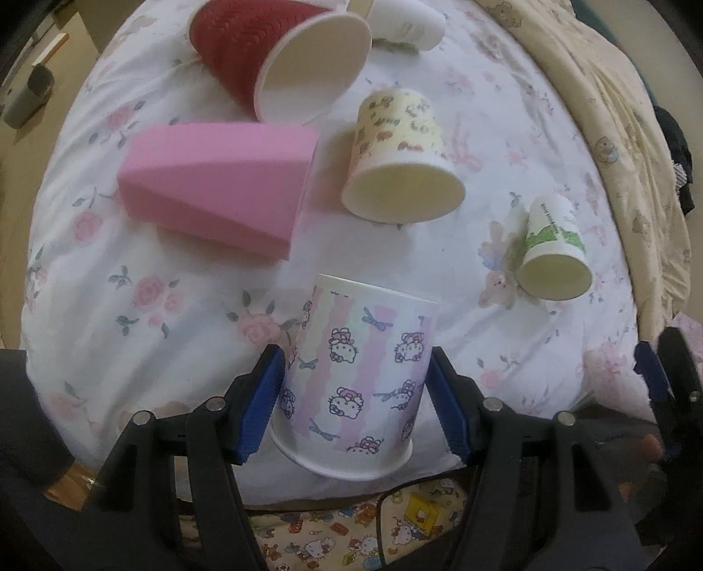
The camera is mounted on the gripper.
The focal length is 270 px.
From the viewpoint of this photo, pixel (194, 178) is 9.1 centimetres away.
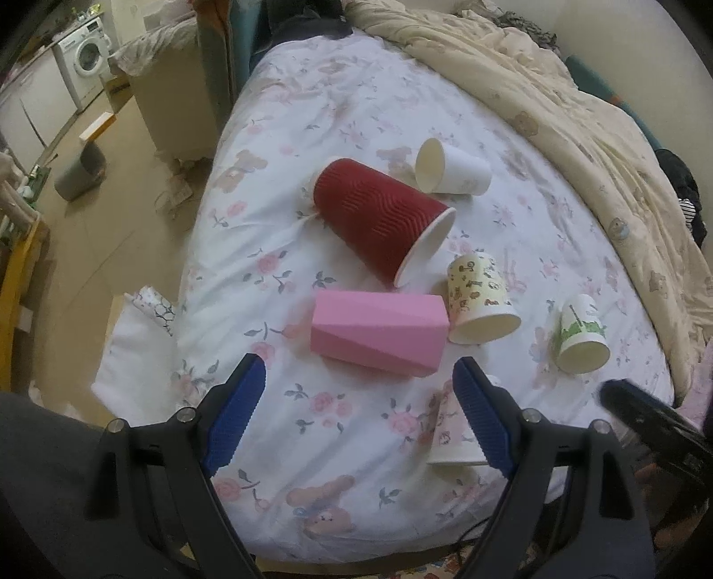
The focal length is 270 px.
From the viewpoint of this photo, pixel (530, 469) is 4.8 centimetres away.
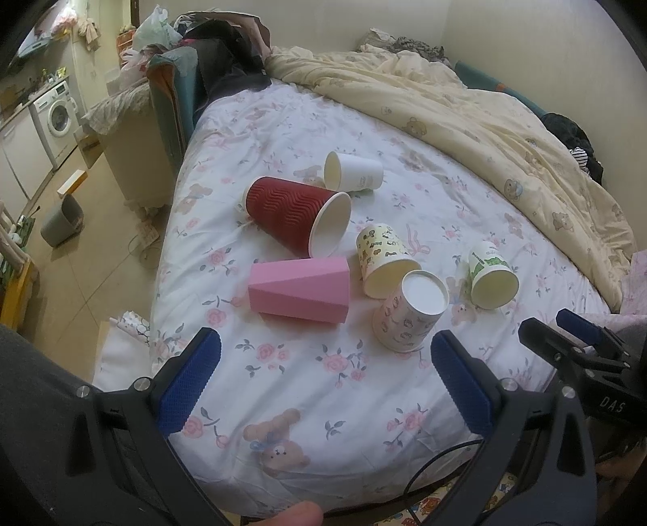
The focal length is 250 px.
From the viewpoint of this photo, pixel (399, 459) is 17.3 centimetres away.
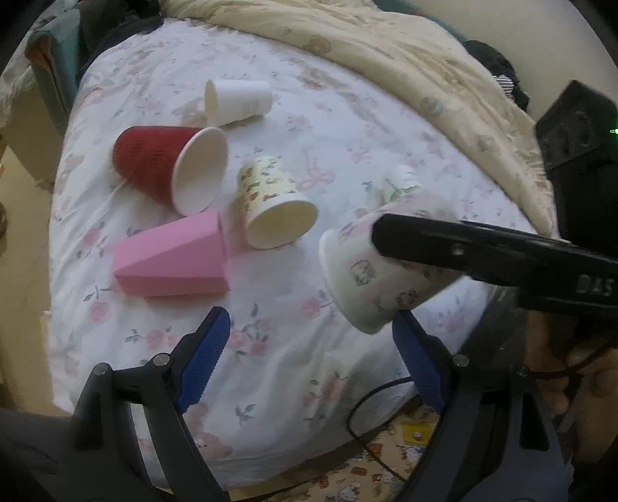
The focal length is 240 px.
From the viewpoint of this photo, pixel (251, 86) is 24.6 centimetres away.
